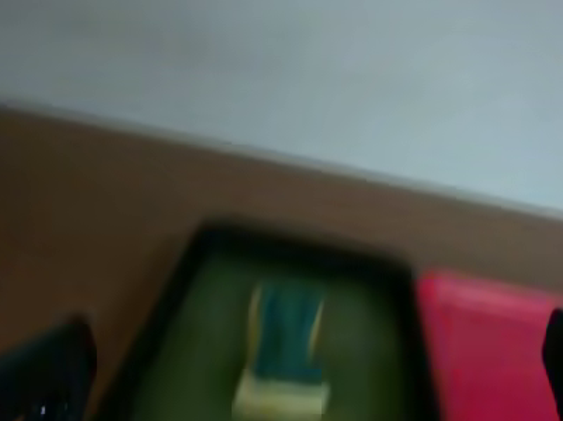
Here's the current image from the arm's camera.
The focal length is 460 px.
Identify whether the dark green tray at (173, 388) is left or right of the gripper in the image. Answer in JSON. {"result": "left"}
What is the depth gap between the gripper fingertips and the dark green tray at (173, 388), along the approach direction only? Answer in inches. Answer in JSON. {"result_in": 4.9}
